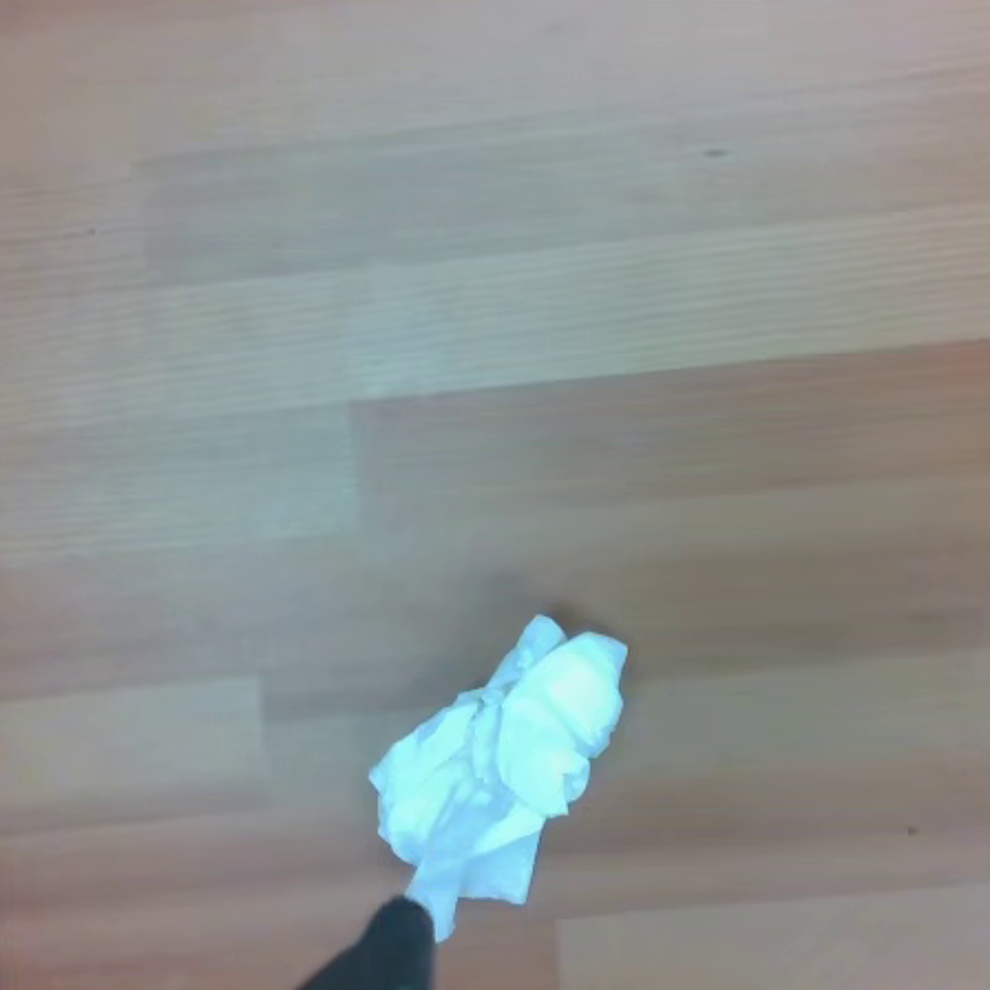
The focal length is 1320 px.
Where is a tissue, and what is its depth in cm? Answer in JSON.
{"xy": [502, 774], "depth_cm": 36.3}
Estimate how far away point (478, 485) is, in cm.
39.3
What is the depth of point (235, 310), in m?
0.393
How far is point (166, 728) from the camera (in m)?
0.395
